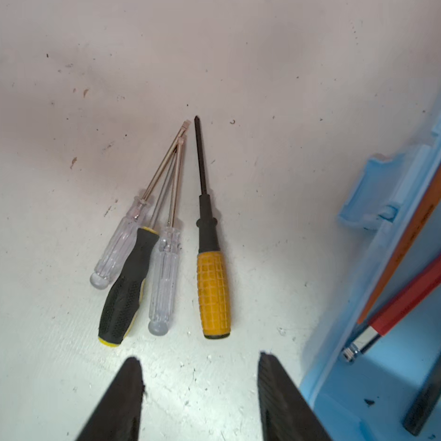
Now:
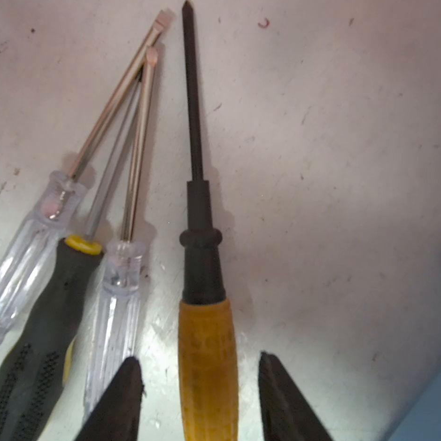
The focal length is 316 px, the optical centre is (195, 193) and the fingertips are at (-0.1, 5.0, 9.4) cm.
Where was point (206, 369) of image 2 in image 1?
[210, 281]
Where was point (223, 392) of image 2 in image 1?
[219, 294]
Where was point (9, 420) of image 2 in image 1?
[114, 313]
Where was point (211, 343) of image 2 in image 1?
[212, 268]
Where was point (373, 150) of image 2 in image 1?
[291, 174]
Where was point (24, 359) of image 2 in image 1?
[122, 283]
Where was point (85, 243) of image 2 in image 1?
[150, 228]
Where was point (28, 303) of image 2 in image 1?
[123, 260]
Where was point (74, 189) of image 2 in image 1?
[145, 203]
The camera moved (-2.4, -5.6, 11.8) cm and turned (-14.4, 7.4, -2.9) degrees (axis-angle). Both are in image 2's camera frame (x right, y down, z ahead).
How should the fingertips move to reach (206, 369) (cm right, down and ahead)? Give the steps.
Match in image 1: (210, 281)
Lens distortion: small
Without the rotation = (210, 281) rotated by (14.4, -7.4, 2.9) degrees = (167, 199)
Disparity in y = 199 - 369 = -170 px
Pixels from centre = 199 - 193 = 6 px
Depth = (focal length * move down - pixels from centre * move ahead) / disparity = (316 * (-5.6) - 6 * 11.8) / (-170) = (-1769.6 - 70.8) / (-170) = -1840.4 / (-170) = 10.8 cm
Right of the camera ~ 0.4 cm
Down from the camera ~ 5.6 cm
Offset = (right, down, depth) - fingertips = (0.4, 5.6, 10.8) - (-0.1, 5.0, 9.4) = (0.5, 0.6, 1.4) cm
If I closed now, would that point be between the fingertips? maybe
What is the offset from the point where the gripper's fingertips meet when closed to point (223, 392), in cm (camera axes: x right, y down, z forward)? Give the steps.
Match in image 1: (219, 294)
Lens distortion: small
Without the rotation = (219, 294) rotated by (14.4, -7.4, 2.9) degrees = (175, 211)
Disparity in y = 211 - 392 = -181 px
Pixels from centre = 211 - 193 = 18 px
Depth = (focal length * move down - pixels from centre * move ahead) / disparity = (316 * (-5.6) - 18 * 11.8) / (-181) = (-1769.6 - 212.4) / (-181) = -1982 / (-181) = 11.0 cm
Right of the camera ~ 1.0 cm
Down from the camera ~ 6.5 cm
Offset = (right, down, depth) - fingertips = (1.0, 6.5, 11.0) - (-0.1, 5.0, 9.4) = (1.1, 1.5, 1.6) cm
If I closed now, would that point be between the fingertips? no
